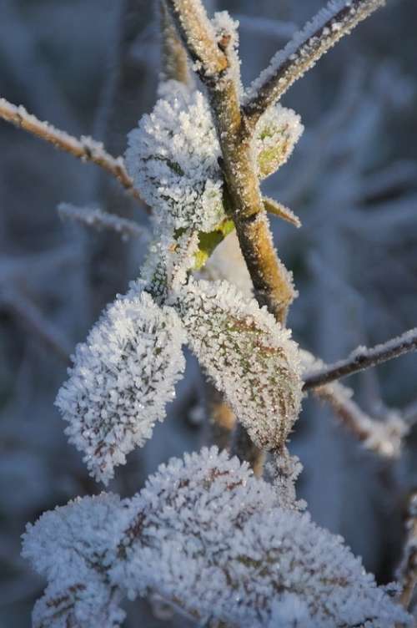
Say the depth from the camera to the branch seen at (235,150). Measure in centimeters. 18.1 cm from the camera.
